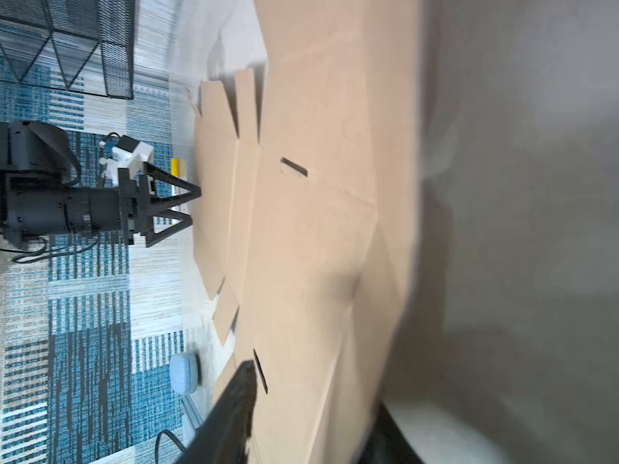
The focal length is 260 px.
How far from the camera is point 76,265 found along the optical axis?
56.3 centimetres

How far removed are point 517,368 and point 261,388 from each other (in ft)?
0.60

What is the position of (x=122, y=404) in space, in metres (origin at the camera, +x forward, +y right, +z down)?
(0.576, -0.427, 0.365)

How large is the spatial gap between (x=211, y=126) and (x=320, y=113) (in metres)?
0.23

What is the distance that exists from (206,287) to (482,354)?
336 millimetres

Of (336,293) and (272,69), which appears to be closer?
(336,293)

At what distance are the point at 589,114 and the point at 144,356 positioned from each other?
30.68 inches

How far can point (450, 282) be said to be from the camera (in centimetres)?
9.3

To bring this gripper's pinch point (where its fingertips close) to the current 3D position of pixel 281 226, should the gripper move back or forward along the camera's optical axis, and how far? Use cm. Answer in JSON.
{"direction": "forward", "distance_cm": 7.8}

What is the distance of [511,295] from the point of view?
0.08m

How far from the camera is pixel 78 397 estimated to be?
0.54 meters

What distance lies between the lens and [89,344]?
1.831 feet

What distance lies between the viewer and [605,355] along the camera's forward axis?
64 millimetres

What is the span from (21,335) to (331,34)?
758mm

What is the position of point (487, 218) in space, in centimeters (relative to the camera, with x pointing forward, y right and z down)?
(8.2, 5.4, -0.4)

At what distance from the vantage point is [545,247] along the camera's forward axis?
2.81 inches

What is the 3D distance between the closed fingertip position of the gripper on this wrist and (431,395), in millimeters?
50

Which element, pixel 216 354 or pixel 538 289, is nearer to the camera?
pixel 538 289

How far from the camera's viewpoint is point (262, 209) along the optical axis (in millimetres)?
203

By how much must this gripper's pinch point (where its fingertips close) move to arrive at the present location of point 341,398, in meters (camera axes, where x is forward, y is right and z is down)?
(0.036, 0.019, 0.028)

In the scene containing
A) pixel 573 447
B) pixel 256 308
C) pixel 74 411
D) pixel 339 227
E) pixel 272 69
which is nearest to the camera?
pixel 573 447

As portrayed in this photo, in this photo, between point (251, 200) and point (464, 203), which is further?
point (251, 200)

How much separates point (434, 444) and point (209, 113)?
352 millimetres

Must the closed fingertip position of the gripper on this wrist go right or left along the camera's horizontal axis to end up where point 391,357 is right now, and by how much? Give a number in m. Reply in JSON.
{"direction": "right", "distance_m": 0.038}

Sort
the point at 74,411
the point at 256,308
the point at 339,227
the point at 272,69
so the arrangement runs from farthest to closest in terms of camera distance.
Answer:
1. the point at 74,411
2. the point at 256,308
3. the point at 272,69
4. the point at 339,227

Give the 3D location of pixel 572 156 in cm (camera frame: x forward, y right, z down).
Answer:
(6.6, 6.4, -1.7)

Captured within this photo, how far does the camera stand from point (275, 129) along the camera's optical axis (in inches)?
7.03
